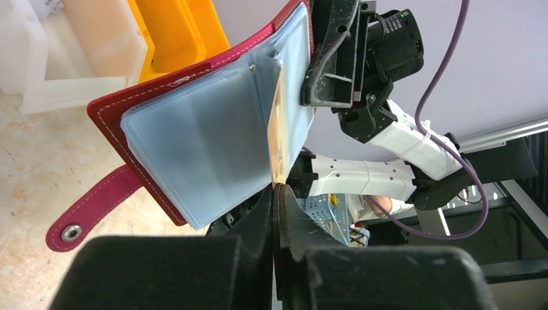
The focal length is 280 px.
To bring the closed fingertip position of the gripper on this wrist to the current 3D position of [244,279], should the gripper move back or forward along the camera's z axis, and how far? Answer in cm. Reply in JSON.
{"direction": "back", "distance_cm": 11.0}

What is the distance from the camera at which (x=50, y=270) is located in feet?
0.770

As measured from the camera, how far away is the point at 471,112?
729 millimetres

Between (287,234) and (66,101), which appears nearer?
(287,234)

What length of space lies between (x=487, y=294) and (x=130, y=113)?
0.128 m

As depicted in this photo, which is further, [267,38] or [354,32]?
[354,32]

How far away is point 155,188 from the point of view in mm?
152

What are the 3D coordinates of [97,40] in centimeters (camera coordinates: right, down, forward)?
(-20.5, -13.0, 31.3)

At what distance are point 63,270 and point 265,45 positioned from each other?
0.262 metres

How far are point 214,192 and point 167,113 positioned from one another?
0.204 ft

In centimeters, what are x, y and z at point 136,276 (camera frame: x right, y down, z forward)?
(-1.6, 1.3, 3.1)

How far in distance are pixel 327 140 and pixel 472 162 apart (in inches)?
18.15

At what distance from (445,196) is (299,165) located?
264 mm

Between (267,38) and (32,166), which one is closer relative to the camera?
(267,38)

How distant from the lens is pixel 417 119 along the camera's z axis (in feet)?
1.338

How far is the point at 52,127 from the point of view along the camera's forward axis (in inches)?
10.57

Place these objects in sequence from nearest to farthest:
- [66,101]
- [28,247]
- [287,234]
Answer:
[287,234], [28,247], [66,101]

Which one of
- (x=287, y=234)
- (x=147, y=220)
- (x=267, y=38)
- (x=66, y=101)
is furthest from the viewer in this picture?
(x=147, y=220)

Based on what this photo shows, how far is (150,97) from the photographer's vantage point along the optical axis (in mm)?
123

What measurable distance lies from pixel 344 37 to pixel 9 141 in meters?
0.294

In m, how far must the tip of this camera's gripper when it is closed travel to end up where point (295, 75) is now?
0.075

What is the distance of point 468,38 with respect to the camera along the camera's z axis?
2.057 feet

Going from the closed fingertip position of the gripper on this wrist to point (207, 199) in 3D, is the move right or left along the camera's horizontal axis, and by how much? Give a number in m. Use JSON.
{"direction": "left", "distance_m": 0.043}

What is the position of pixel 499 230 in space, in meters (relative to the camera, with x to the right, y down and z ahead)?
(3.227, 1.098, 4.025)

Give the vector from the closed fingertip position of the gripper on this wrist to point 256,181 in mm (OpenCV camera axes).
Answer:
(-15, -2, 41)

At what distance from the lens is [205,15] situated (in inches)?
19.90

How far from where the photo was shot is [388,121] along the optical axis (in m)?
0.379
